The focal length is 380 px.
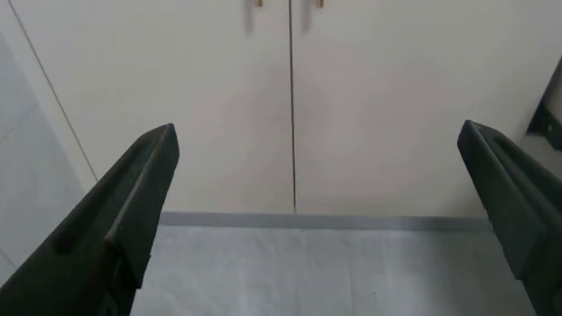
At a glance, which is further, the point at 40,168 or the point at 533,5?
the point at 40,168

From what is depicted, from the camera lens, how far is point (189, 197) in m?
0.800

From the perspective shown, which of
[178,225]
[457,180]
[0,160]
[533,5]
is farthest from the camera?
[178,225]

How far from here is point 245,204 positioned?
2.653ft

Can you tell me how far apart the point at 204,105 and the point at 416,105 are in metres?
0.355

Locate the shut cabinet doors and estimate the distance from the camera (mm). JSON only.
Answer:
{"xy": [294, 55], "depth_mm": 577}

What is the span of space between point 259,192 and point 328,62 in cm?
32.0

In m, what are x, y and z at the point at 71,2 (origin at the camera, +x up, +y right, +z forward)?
(0.221, -0.296, 0.544)

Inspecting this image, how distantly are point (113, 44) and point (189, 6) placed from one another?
140 mm

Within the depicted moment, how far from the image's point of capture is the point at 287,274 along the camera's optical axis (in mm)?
829

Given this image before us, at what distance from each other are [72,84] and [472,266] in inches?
33.97

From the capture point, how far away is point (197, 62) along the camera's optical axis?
0.595 metres

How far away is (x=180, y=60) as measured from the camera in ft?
1.948

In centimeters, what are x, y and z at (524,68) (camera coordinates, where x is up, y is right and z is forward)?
(13.8, 37.5, 56.4)

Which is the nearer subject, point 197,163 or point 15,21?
point 15,21

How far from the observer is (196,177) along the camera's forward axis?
2.506 feet

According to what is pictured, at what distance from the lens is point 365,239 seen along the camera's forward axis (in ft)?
2.877

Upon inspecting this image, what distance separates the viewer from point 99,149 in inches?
28.61
